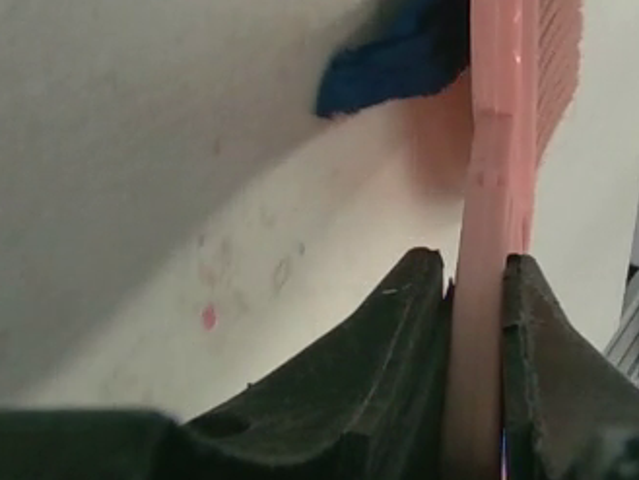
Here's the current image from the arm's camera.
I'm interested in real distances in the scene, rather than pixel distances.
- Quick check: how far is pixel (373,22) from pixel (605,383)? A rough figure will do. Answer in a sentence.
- That's roughly 10 centimetres.
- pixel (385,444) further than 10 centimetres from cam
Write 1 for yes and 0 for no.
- 0
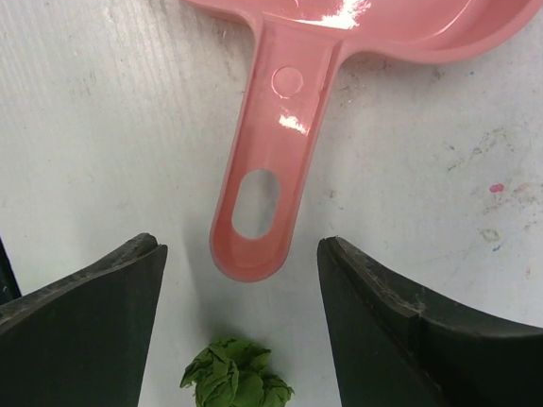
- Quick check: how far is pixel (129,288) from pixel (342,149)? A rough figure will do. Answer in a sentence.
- That's roughly 10 centimetres.
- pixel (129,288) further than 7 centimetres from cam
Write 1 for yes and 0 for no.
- 1
